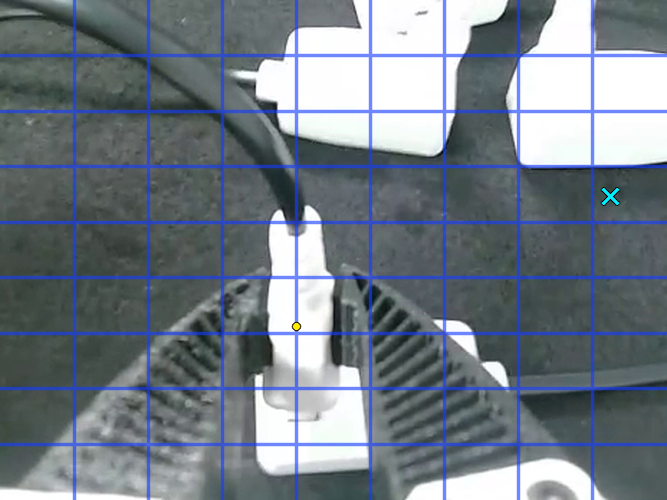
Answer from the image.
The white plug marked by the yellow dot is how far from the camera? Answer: The scene depth at the white plug marked by the yellow dot is 11.6 cm.
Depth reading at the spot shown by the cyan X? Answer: The spot shown by the cyan X has a depth from the camera of 18.4 cm.
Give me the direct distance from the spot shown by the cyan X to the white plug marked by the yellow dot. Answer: The vector from the spot shown by the cyan X to the white plug marked by the yellow dot has a length of 11.3 cm.
